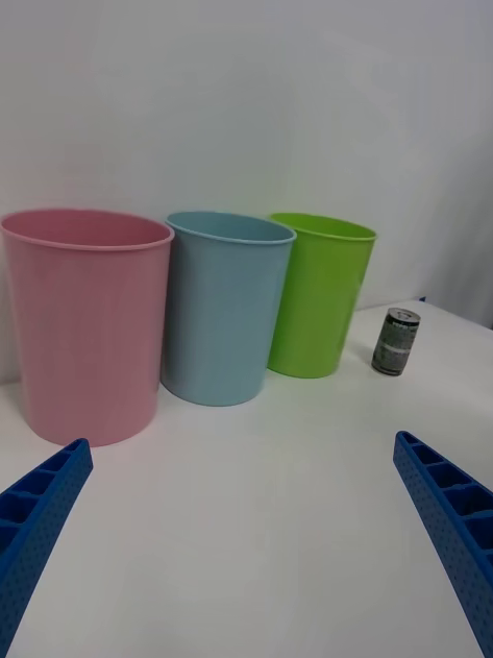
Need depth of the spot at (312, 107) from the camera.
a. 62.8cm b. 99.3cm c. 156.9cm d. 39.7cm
a
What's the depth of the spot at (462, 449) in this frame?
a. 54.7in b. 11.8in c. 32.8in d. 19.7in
d
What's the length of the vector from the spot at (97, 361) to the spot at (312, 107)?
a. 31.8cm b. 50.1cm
b
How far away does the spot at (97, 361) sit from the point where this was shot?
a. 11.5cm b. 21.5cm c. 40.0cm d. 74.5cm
c
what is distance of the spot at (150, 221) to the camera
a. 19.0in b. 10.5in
a
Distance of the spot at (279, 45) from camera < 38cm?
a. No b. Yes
a
